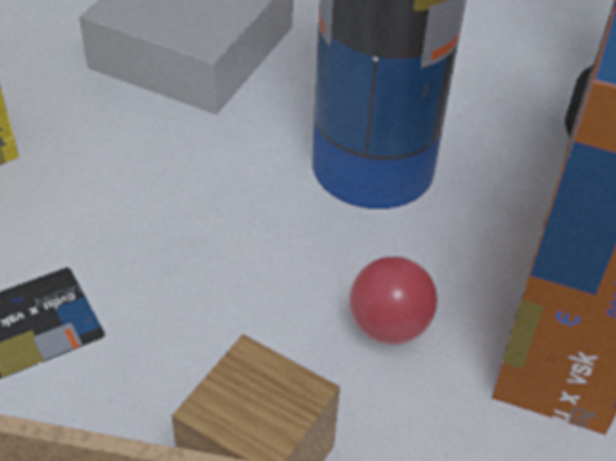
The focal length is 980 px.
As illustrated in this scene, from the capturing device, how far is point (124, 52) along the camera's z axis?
2.046 ft

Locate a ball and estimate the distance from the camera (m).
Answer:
(393, 300), 0.476 m

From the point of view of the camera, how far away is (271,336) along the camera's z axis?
509mm

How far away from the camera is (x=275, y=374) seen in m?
0.430

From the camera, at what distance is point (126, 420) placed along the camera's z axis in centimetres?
47.3

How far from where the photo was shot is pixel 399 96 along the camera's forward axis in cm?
51.1

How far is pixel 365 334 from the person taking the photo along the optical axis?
495 mm

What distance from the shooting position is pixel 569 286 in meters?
0.410

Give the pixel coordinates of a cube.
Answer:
(260, 410)

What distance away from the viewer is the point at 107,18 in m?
0.620
